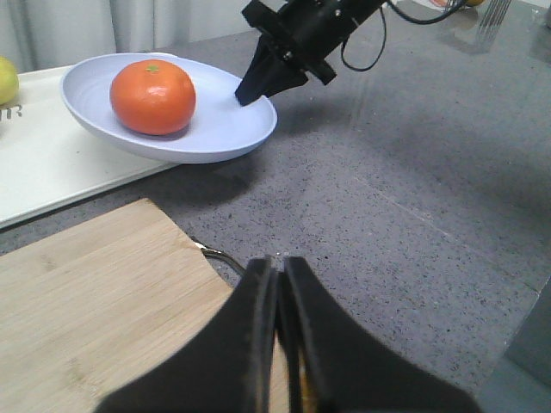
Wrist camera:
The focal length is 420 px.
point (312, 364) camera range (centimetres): 7.0
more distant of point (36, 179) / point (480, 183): point (480, 183)
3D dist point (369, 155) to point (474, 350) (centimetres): 26.5
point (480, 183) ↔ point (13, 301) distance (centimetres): 48.2
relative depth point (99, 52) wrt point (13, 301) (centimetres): 36.2
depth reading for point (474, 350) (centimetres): 32.2
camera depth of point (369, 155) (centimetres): 52.7
